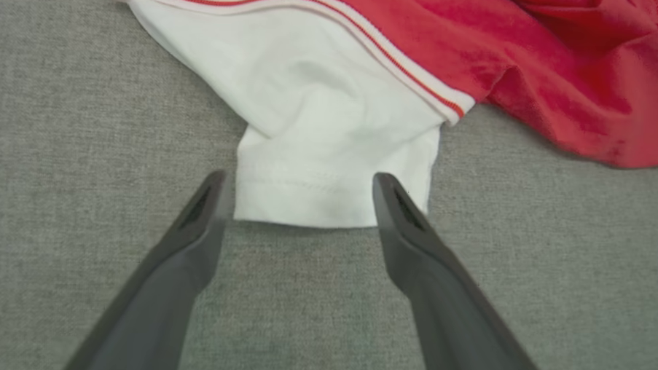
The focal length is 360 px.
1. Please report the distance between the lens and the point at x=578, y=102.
Approx. 184 millimeters
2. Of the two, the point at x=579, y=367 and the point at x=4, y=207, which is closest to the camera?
The point at x=4, y=207
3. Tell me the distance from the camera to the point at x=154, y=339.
Approx. 62 millimeters
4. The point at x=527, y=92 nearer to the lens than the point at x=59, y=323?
No
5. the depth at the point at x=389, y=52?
Approx. 151 millimeters
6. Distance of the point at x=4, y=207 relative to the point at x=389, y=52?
Approx. 153 millimeters
